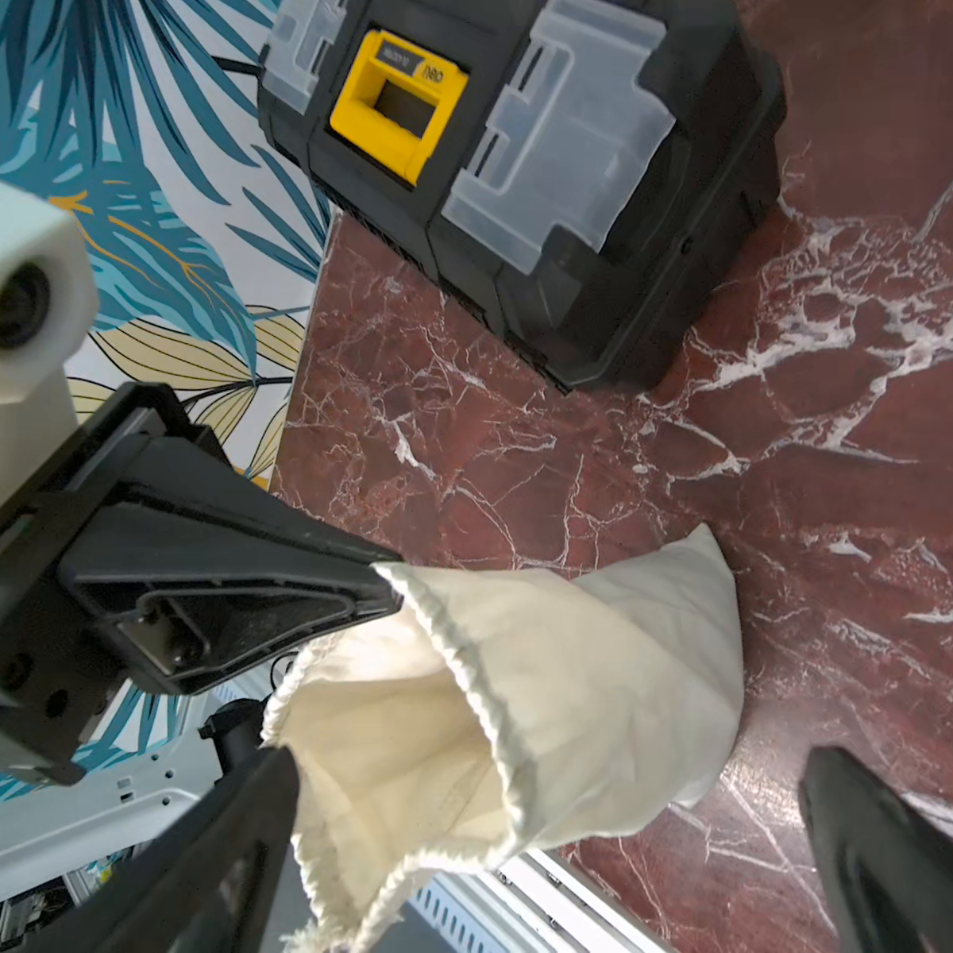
- Operator question: how far should I jog the arm left/right and up/down to center on the black toolbox located at 524,180?
- Left by 1.5 centimeters, up by 8.8 centimeters.
- How much further along its pointing direction must the tool tip go to reach the level of the black toolbox located at 524,180?
- About 26.9 centimeters.
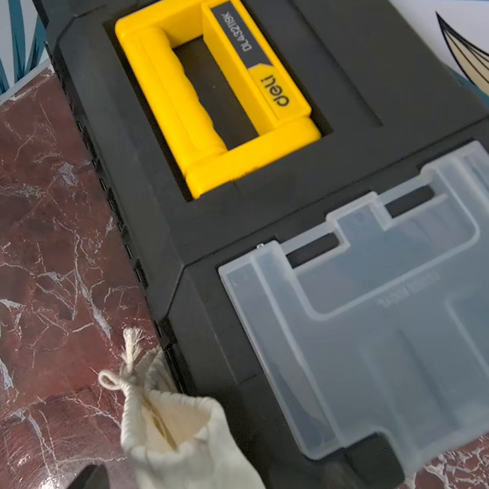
- Operator question: how far should I jog the arm left/right and up/down to center on the toolbox located at 366,146?
- Right by 7.0 centimeters, up by 7.2 centimeters.
- How much further along its pointing direction must the tool tip go to reach the level of the toolbox located at 366,146?
- About 10.8 centimeters.
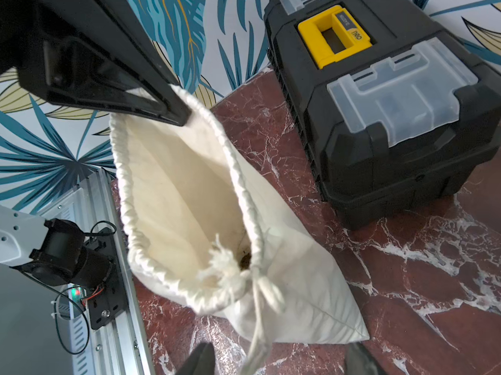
- Operator question: how far should I jog the arm left/right and up/down to center on the black toolbox located at 373,165?
- Right by 10.0 centimeters, up by 0.7 centimeters.
- How much further along its pointing direction must the tool tip go to reach the level of the black toolbox located at 373,165?
- About 20.3 centimeters.
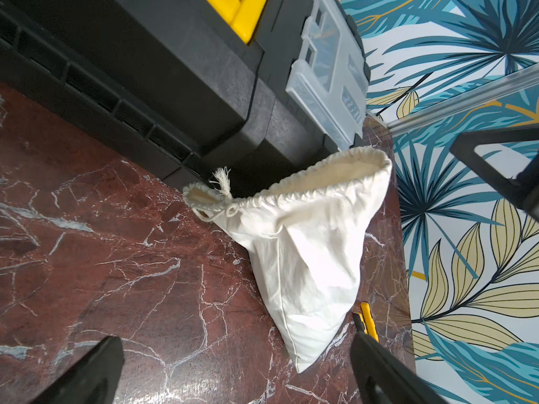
- Operator question: how far should I jog the arm left/right and up/down to center on the toolbox located at 153,69?
- Left by 4.8 centimeters, up by 9.2 centimeters.
- How much further along its pointing direction must the tool tip go to reach the level of the toolbox located at 153,69?
- About 9.8 centimeters.
